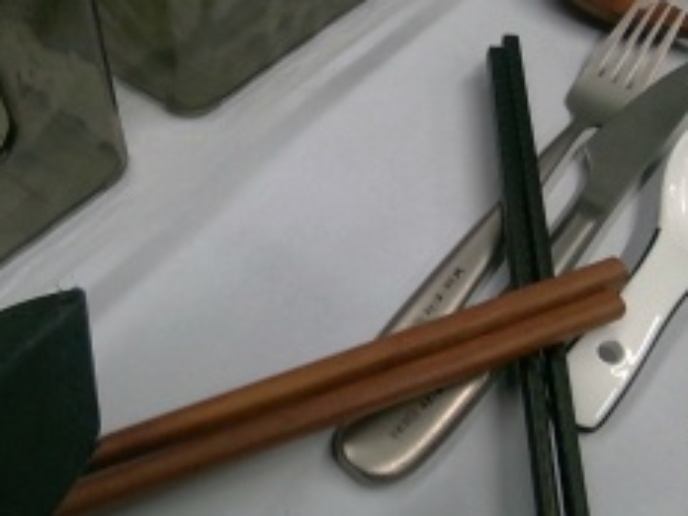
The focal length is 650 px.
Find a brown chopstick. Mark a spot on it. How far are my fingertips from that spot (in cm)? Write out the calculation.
Where the fingertips would meet: pixel (393, 315), depth ≈ 11.4 cm
Brown chopstick: pixel (387, 369), depth ≈ 14.7 cm
Ahead = object depth - fingertip depth = 14.7 - 11.4 = 3.3 cm
Right of the fingertips ≈ 0.1 cm
Down from the fingertips ≈ 1.5 cm
Straight-line distance = √(ahead² + right² + down²) = √(3.3² + 0.1² + 1.5²) = 3.6 cm
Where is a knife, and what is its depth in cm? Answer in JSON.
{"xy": [387, 443], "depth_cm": 14.7}
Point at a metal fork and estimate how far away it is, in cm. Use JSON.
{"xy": [624, 60], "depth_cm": 25.4}
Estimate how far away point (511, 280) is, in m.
0.176
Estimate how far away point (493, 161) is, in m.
0.217
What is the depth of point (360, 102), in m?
0.230
